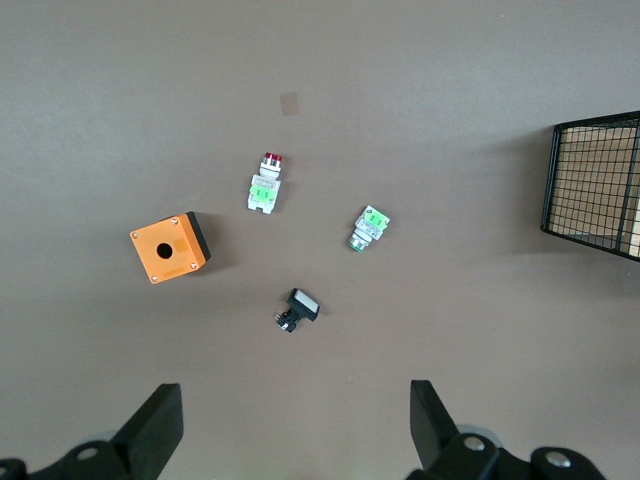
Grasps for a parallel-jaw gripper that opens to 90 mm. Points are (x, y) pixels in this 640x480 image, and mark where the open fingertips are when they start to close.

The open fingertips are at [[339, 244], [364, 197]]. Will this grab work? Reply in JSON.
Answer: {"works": false, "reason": "slips"}

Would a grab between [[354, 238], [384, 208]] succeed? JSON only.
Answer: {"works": false, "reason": "finger_hits_object"}

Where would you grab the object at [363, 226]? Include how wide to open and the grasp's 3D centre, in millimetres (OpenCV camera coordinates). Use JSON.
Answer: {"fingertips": [[349, 217], [381, 239]], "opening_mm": 59, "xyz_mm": [62, -23, 572]}

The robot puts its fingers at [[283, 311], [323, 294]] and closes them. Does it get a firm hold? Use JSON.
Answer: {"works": false, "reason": "slips"}

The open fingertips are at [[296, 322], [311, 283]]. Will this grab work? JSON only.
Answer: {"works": false, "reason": "slips"}

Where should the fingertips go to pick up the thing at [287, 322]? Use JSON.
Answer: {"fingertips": [[276, 294], [323, 322]]}

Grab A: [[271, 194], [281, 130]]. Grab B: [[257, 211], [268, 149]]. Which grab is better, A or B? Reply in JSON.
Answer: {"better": "B", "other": "finger_hits_object"}

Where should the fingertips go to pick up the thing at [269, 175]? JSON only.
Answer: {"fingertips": [[247, 177], [286, 187]]}

